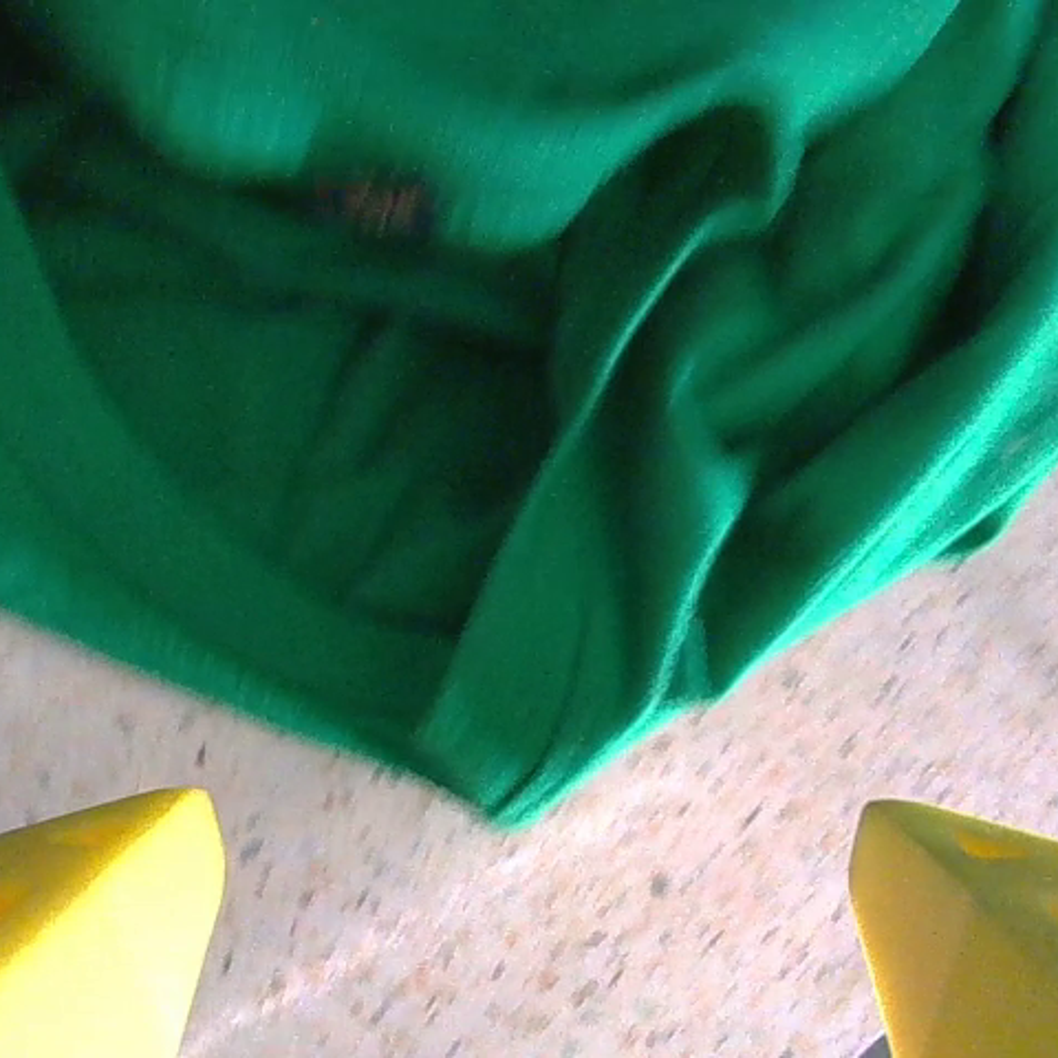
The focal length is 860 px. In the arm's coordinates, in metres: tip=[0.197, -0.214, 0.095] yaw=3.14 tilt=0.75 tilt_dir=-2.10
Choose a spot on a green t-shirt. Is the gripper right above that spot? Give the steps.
Green t-shirt: at (441, 380)
Spot straight below the gripper: (359, 765)
Gap right in the picture ~ 0.012 m
Gap up in the picture ~ 0.075 m
Picture right, in the arm's axes = (cos(yaw), sin(yaw)) = (cos(3.14), sin(3.14)) = (-1.000, 0.002)
Picture up, in the arm's axes = (-sin(yaw), cos(yaw)) = (-0.002, -1.000)
Move = gap right * picture right + gap up * picture up = 0.012 * (-1.000, 0.002) + 0.075 * (-0.002, -1.000) = (-0.012, -0.075) m
New position = tip + move = (0.197, -0.214) + (-0.012, -0.075) = (0.185, -0.289) m
Length of the move = sqrt((-0.012)**2 + (-0.075)**2) = 0.076 m
Lined up (within 0.02 m)? 0.076 >= 0.02, so no
